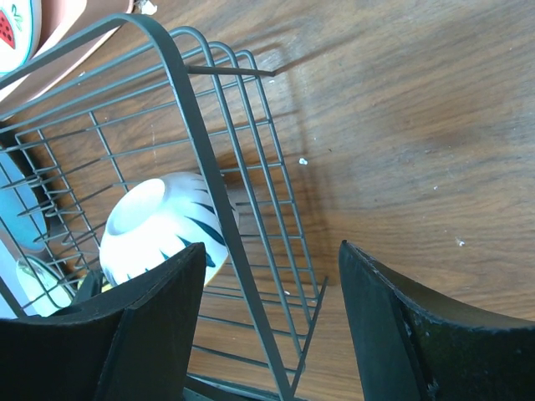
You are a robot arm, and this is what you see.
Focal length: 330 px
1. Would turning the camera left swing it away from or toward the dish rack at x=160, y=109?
toward
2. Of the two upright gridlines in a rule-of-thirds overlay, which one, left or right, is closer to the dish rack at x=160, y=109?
left
